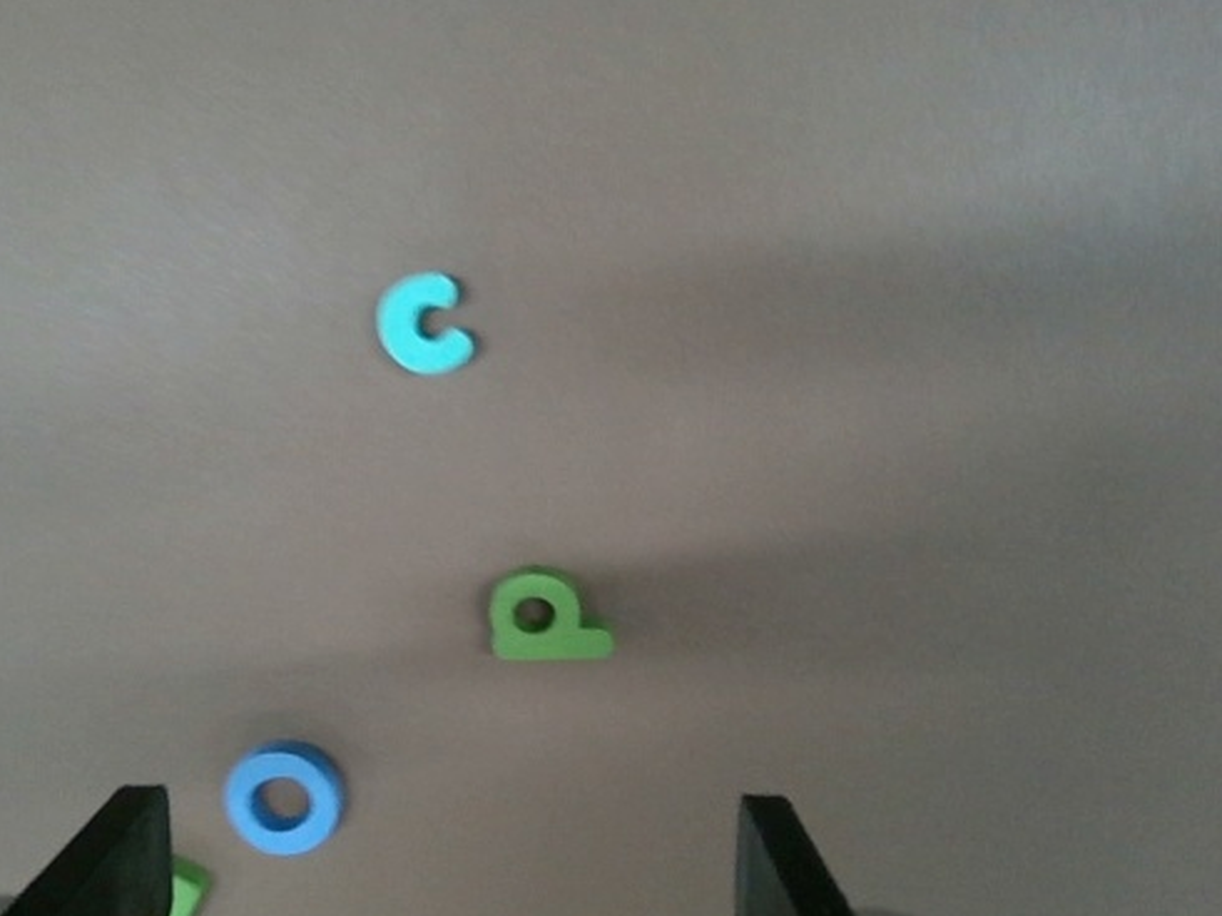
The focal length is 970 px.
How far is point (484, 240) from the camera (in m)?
0.251
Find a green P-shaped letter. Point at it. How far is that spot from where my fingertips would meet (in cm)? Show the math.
Where the fingertips would meet: pixel (455, 841), depth: about 16.4 cm
Green P-shaped letter: pixel (521, 638), depth: about 26.3 cm
Ahead = object depth - fingertip depth = 26.3 - 16.4 = 9.9 cm
Right of the fingertips: about 1.2 cm
Down from the fingertips: about -1.8 cm
Total distance = sqrt(ahead^2 + right^2 + down^2) = sqrt(9.9^2 + 1.2^2 + (-1.8)^2) = 10.1 cm
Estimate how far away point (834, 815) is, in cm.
27.8
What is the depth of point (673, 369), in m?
0.255
